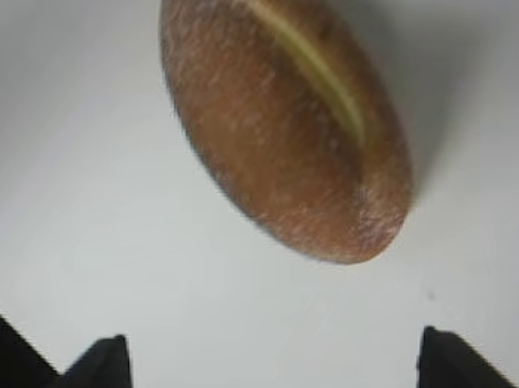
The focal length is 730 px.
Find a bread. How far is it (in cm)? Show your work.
Pixel: (283, 98)
Opposite edges: (197, 154), (363, 50)
Apparent size = √((363 - 197)² + (154 - 50)²) = 196 px
Physical size ≈ 5.9 cm
Depth = focal length × physical size / apparent size = 730 × 5.9 / 196 = 22.0 cm
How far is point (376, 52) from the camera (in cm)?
26.8
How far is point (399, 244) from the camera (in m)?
0.284
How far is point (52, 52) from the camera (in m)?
0.283
